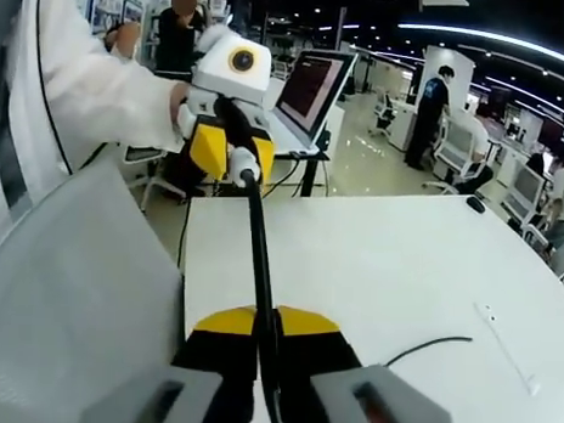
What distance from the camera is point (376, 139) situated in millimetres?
4240

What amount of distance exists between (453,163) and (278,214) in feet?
8.474

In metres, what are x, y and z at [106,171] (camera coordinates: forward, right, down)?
(0.258, -0.216, -0.045)

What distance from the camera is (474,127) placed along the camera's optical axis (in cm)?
194.1

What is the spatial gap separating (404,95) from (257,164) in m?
5.808

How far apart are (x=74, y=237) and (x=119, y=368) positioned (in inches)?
6.10

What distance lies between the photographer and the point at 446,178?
2.665 meters

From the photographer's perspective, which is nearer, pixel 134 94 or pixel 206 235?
pixel 134 94

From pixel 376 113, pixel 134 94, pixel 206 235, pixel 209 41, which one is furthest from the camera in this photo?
pixel 376 113

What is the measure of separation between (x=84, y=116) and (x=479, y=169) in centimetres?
310.8

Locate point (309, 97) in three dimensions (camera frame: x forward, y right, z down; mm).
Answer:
(611, 73, -292)

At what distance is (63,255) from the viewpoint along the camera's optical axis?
0.176 meters

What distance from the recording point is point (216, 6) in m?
3.140

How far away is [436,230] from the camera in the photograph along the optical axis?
2.147 feet

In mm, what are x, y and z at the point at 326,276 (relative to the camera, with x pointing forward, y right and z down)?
(465, 83, 123)

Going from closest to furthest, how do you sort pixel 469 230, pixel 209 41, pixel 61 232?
pixel 61 232 → pixel 209 41 → pixel 469 230

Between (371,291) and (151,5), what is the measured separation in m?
4.410

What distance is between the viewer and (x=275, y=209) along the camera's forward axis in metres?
0.621

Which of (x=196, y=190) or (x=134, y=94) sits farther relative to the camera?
(x=196, y=190)

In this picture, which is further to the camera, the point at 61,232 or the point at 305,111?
the point at 305,111

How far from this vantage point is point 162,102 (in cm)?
26.9

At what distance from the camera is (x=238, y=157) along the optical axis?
16.8 centimetres

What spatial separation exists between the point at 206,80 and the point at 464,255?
0.727 metres
